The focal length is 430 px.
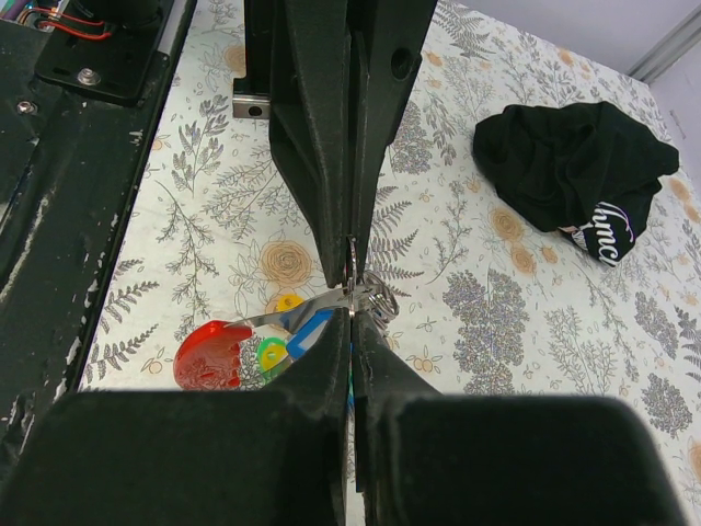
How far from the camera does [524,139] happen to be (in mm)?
446

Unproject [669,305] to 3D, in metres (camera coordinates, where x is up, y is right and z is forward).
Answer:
(-0.042, 0.355, 0.477)

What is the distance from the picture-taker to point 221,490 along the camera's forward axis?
3.0 cm

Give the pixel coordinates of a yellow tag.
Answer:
(287, 301)

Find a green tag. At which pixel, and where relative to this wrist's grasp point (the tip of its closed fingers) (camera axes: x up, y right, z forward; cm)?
[269, 351], offset (-3.8, -5.6, 14.1)

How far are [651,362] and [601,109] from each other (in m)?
0.293

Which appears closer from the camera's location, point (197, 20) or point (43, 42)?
point (43, 42)

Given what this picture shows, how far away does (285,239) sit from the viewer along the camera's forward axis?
336mm

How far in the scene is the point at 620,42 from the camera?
713mm

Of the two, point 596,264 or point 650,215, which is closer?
point 596,264

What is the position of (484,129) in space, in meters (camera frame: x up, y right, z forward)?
(0.148, 0.139, 0.457)

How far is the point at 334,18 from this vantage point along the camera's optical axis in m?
0.130

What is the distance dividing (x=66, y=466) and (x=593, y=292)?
489mm

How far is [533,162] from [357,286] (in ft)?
1.123

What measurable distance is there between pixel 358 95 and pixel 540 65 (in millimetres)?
588

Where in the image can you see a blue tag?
(313, 329)

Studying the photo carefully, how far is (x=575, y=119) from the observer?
0.465 meters

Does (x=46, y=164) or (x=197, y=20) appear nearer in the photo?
(x=46, y=164)

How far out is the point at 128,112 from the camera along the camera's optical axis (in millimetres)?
333

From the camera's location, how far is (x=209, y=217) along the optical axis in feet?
1.050
